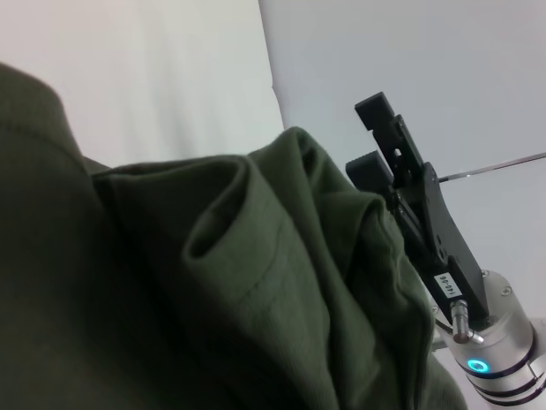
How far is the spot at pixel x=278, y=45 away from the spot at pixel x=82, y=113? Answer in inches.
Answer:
Roughly 20.5 inches in a straight line.
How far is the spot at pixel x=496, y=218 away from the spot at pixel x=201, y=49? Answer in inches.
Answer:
Roughly 15.8 inches in a straight line.
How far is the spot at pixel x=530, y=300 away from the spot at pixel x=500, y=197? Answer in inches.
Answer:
Roughly 4.9 inches in a straight line.
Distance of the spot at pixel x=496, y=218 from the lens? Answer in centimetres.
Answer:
Around 64.7 centimetres.
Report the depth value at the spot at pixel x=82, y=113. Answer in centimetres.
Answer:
About 26.5 centimetres from the camera.
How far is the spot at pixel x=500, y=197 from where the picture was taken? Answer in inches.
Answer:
Around 25.5 inches.
